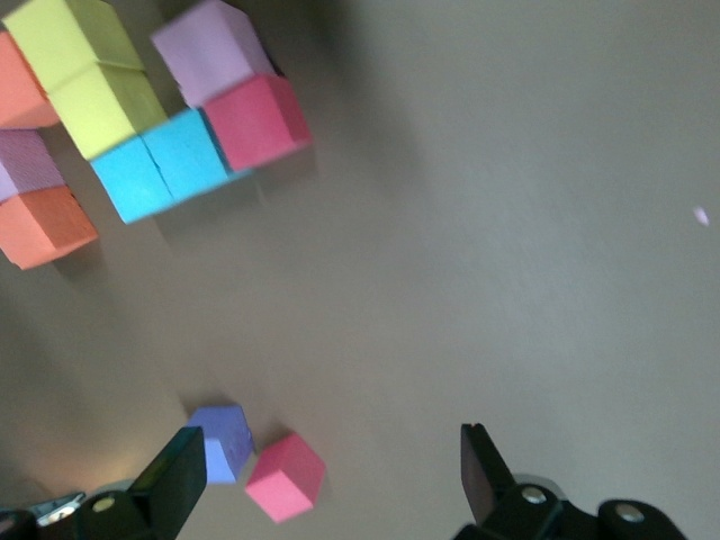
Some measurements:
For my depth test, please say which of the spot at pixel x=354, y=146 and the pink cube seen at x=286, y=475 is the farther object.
pink cube seen at x=286, y=475

